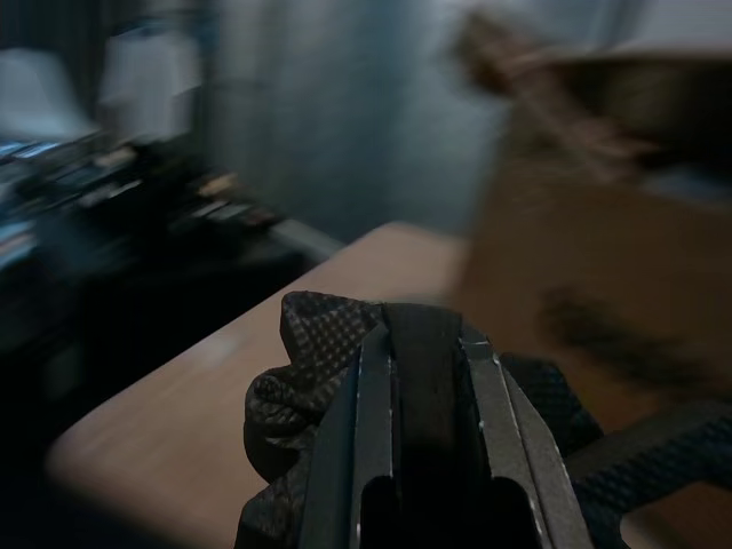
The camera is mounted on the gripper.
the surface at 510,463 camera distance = 6.5 centimetres
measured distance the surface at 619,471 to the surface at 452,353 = 3.7 centimetres
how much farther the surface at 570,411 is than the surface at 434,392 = 2.1 centimetres
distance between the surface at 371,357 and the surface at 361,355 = 0.2 centimetres
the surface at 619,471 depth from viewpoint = 8.5 centimetres
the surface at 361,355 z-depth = 8.7 centimetres
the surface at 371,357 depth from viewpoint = 8.7 centimetres
